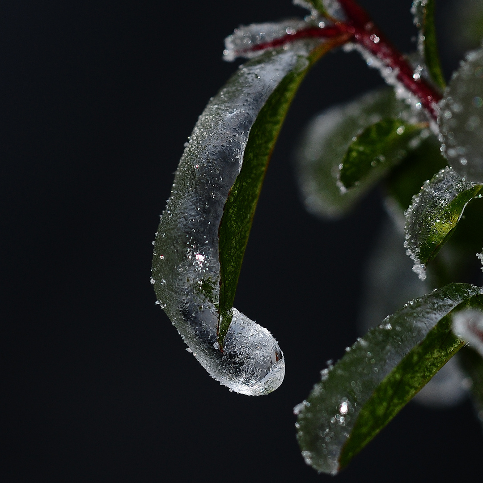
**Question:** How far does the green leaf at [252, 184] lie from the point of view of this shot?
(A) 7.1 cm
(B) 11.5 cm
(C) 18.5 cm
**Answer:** A

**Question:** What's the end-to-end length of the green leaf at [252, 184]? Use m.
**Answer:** 0.022 m

